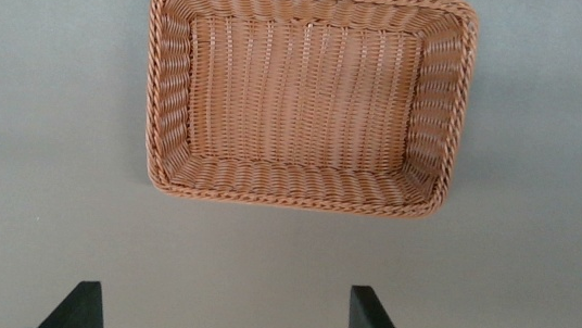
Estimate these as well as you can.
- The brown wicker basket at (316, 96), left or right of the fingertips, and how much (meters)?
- It's 0.087 meters right.
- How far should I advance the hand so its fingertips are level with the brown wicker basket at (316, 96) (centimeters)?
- 36.0 centimeters.
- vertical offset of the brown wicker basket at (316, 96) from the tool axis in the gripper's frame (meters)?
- Go 0.096 meters up.
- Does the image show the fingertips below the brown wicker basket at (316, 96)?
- Yes.
